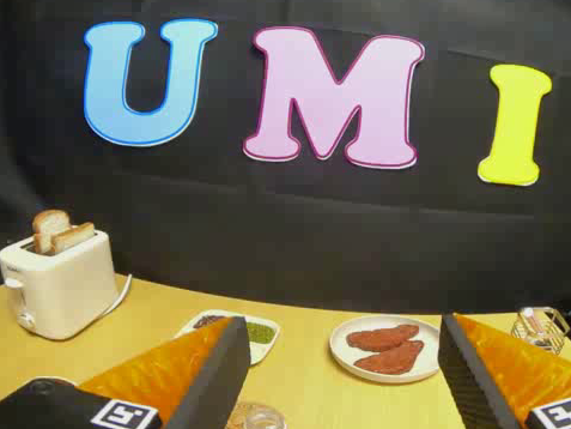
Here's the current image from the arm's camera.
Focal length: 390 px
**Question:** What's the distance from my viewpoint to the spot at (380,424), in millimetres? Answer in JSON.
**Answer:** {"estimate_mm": 444}

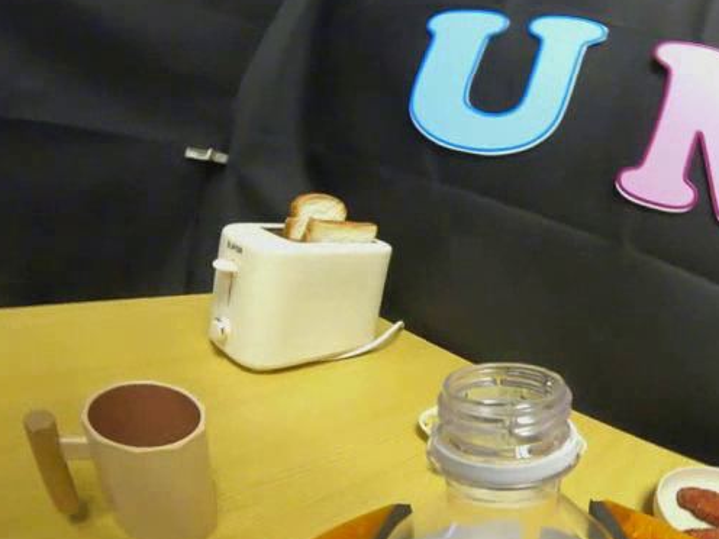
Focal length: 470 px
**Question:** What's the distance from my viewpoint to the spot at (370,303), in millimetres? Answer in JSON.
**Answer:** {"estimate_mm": 617}

